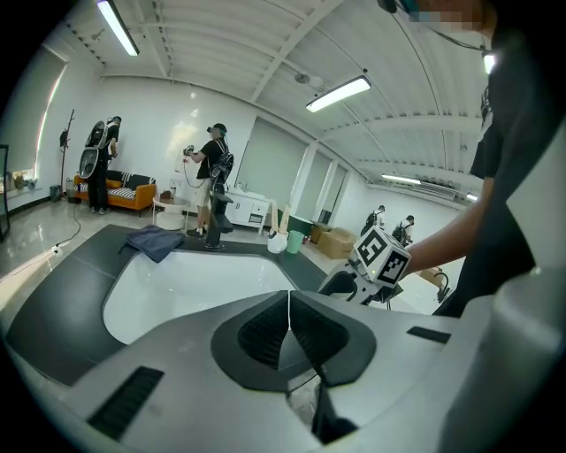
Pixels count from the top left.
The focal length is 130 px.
> Of the spot at (x=173, y=224) and the spot at (x=166, y=289), which sits deeper in the scene?
[a] the spot at (x=166, y=289) [b] the spot at (x=173, y=224)
b
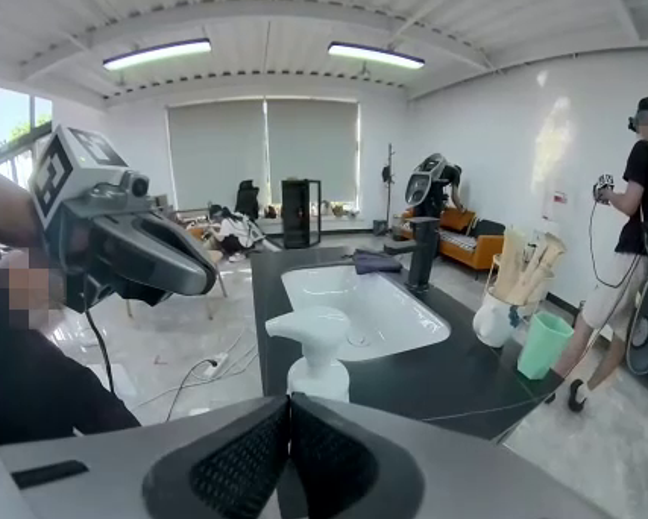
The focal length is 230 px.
> Of the spot at (x=471, y=296) and the spot at (x=237, y=220), which sits deeper in the scene?
[a] the spot at (x=237, y=220) [b] the spot at (x=471, y=296)
a
